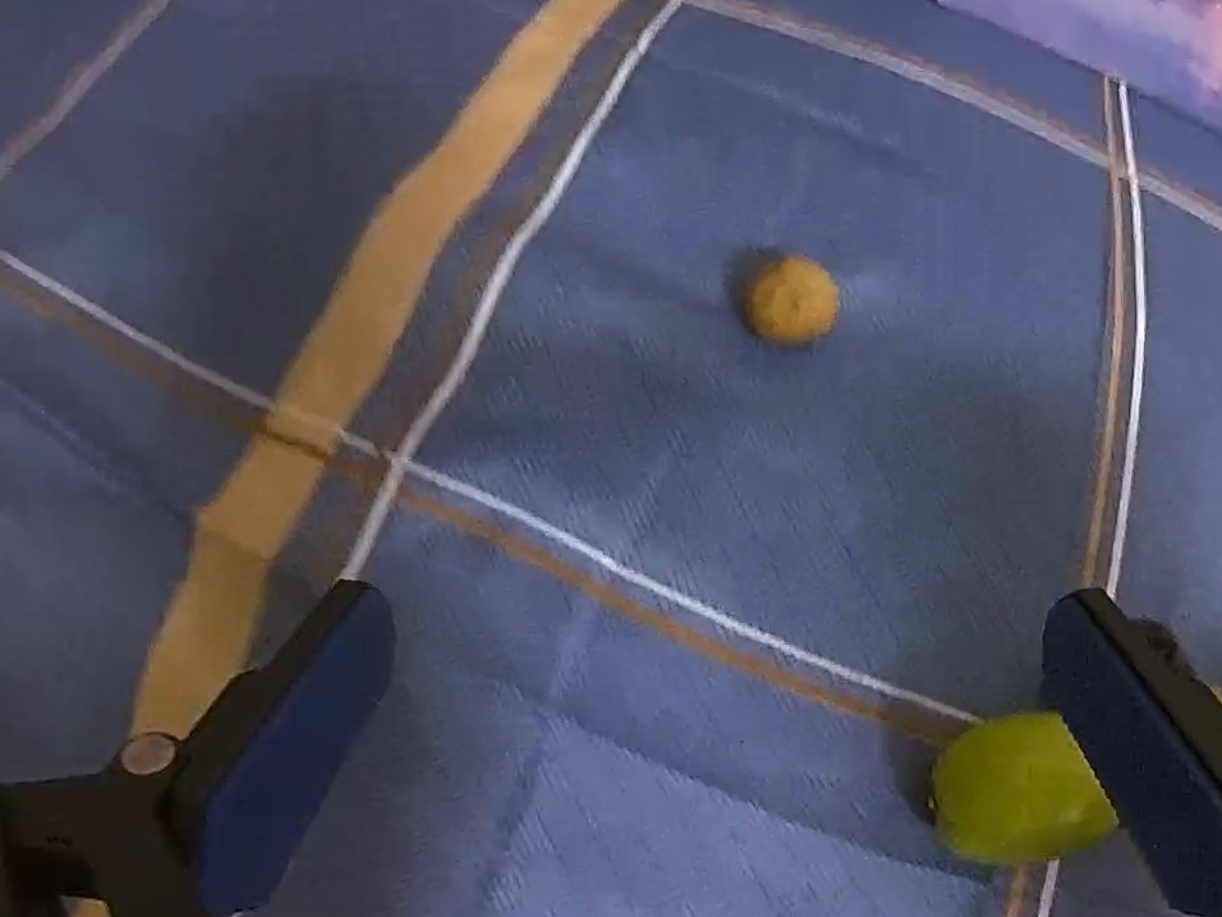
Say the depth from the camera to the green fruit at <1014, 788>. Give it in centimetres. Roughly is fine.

Approximately 15 centimetres.

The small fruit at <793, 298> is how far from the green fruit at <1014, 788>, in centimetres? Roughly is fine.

Approximately 14 centimetres.

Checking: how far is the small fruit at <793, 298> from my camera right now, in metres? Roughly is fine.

That's 0.22 metres.

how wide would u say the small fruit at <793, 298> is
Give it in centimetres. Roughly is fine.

It measures about 3 centimetres.

